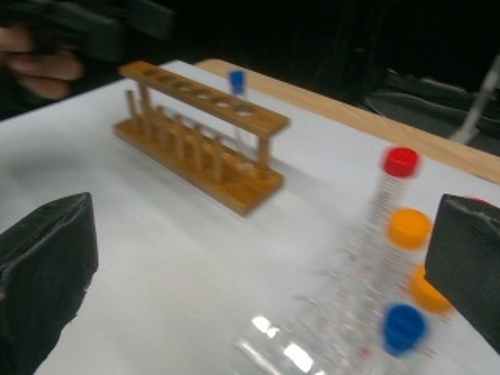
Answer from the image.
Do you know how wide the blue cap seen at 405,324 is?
0.6 inches
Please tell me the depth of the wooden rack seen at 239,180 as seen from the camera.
14.4 inches
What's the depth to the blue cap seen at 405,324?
5.3 inches
